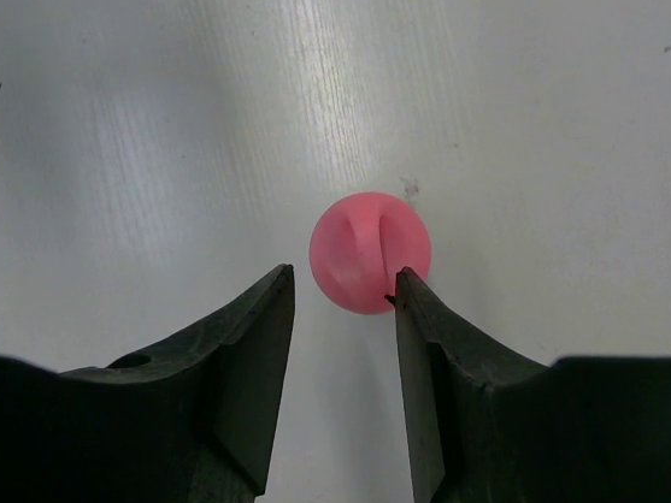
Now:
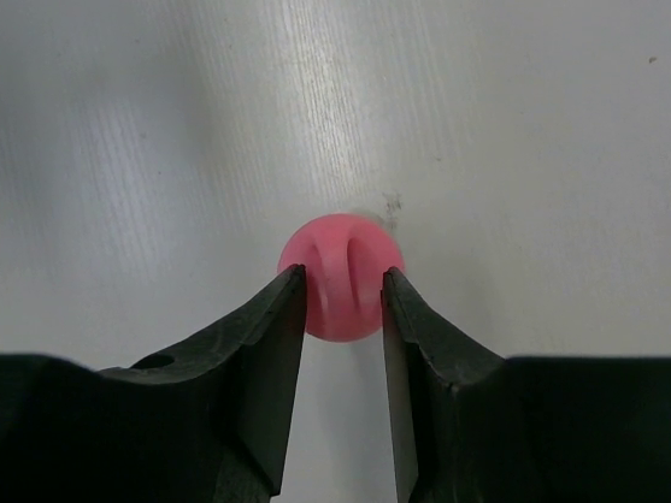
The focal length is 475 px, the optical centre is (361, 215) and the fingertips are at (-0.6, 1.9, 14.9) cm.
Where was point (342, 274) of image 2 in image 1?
[375, 248]
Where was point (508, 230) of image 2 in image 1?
[523, 215]
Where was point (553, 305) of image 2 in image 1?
[566, 289]
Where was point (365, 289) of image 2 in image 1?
[393, 267]
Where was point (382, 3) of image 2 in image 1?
out of view
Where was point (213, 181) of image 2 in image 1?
[236, 165]
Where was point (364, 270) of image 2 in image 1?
[393, 246]
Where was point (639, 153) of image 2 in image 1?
[651, 142]
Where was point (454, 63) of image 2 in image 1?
[472, 51]
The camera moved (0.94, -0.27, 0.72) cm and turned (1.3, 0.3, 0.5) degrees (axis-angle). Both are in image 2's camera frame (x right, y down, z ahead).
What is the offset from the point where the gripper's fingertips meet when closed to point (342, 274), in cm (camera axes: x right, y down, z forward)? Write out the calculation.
In image 1: (375, 248)
Lens distortion: small
Corrected for the turn = (375, 248) rotated by (-1.3, -0.3, -0.5) degrees = (373, 259)
Shift in x = 373 - 342 = 31 px
Pixels from centre = 373 - 361 = 12 px
Depth = (focal length · move right - pixels from centre · move ahead) / shift = (475 · 0.94 - 12 · 0.72) / 31 = (446.5 - 8.64) / 31 = 437.86 / 31 = 14.1 cm
Right of the camera = (x - centre x) · depth / focal length = (342 - 361) · 14.1 / 475 = -0.6 cm
Down from the camera = (y - centre y) · depth / focal length = (274 - 215) · 14.1 / 475 = 1.8 cm
Offset = (right, down, depth) - fingertips = (-0.6, 1.8, 14.1) - (-0.6, 1.9, 14.9) = (0.0, -0.1, -0.8) cm
Between the fingers? yes
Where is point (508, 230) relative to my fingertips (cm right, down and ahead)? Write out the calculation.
In image 1: (523, 215)
Lens distortion: small
Corrected for the turn = (523, 215) rotated by (-1.3, -0.3, -0.5) degrees = (520, 224)
Shift in x = 520 - 508 = 12 px
Pixels from centre = 520 - 361 = 159 px
Depth = (focal length · move right - pixels from centre · move ahead) / shift = (475 · 0.94 - 159 · 0.72) / 12 = (446.5 - 114.48) / 12 = 332.02 / 12 = 27.7 cm
Right of the camera = (x - centre x) · depth / focal length = (508 - 361) · 27.7 / 475 = 8.6 cm
Down from the camera = (y - centre y) · depth / focal length = (230 - 215) · 27.7 / 475 = 0.9 cm
Offset = (right, down, depth) - fingertips = (8.6, 0.9, 27.7) - (-0.6, 1.9, 14.9) = (9.2, -1.0, 12.8) cm
Between the fingers? no
